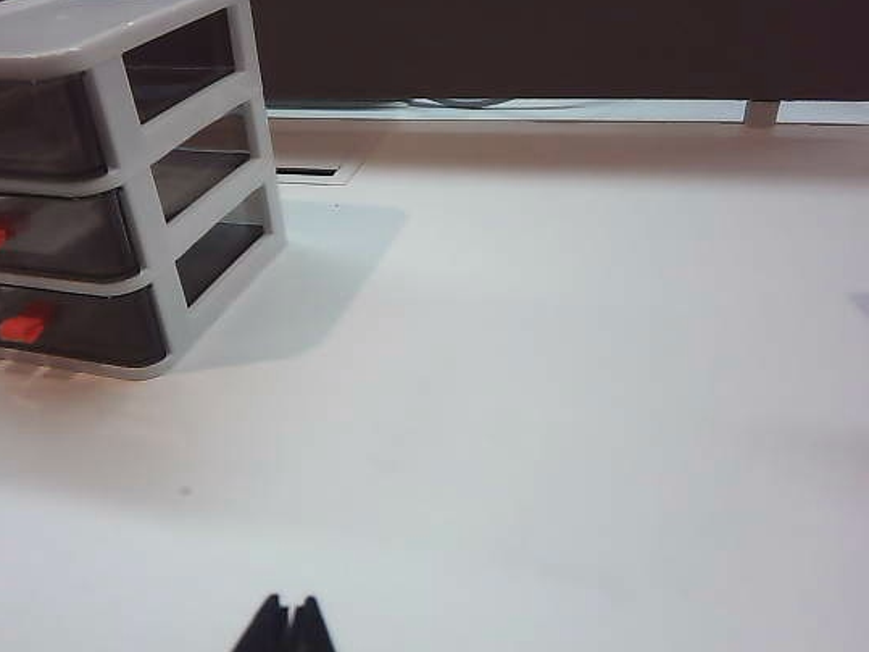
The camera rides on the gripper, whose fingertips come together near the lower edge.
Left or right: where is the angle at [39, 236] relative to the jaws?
Left

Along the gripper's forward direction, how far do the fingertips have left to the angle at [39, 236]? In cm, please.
Roughly 24.9 centimetres

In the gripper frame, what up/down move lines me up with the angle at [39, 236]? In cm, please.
Down 5.4 centimetres

